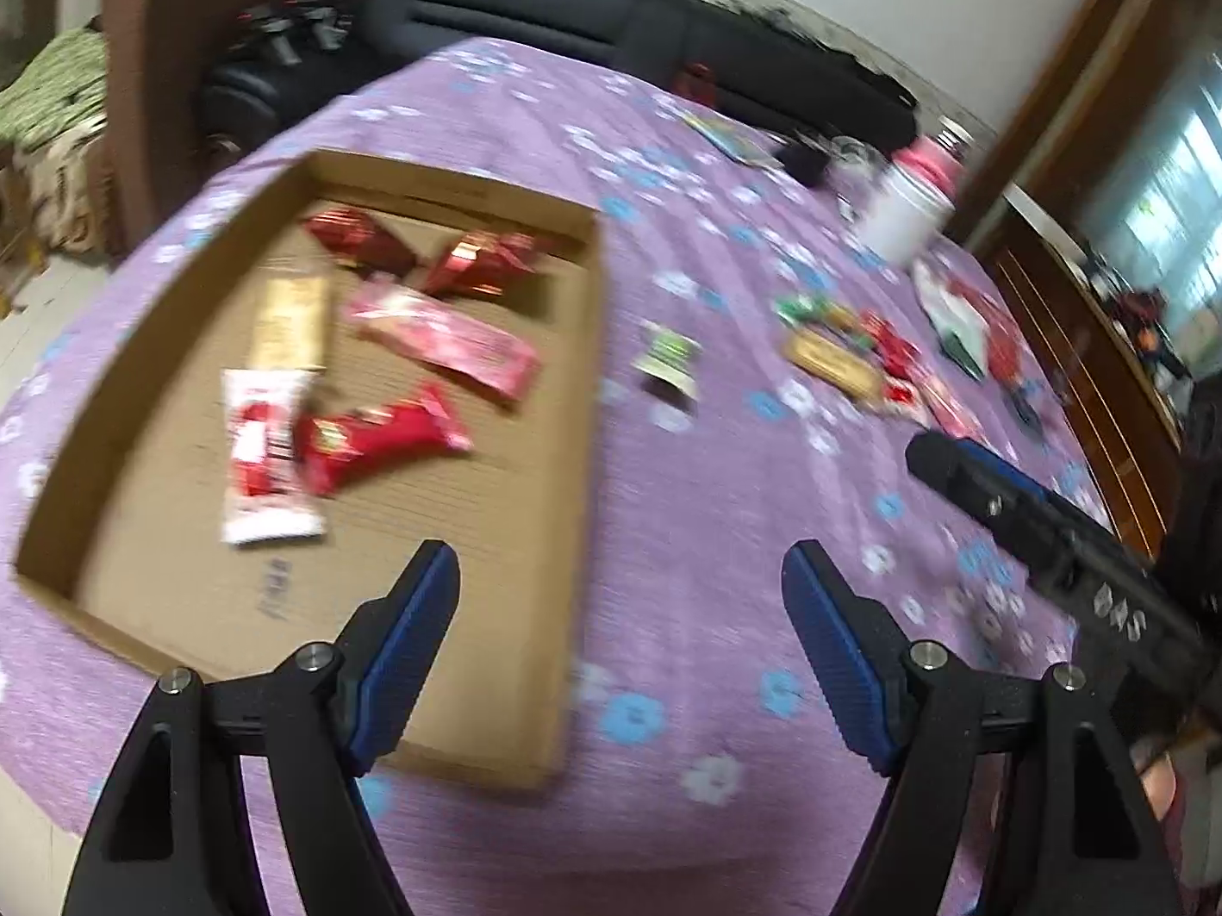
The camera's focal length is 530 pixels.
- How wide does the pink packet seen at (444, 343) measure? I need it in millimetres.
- Around 30 millimetres
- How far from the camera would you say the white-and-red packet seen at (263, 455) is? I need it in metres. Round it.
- Around 0.16 metres
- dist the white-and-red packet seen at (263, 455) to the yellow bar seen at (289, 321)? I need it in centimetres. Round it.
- Around 8 centimetres
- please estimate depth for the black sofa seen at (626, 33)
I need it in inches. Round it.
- Around 48 inches
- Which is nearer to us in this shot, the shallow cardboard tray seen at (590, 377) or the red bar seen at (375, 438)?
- The red bar
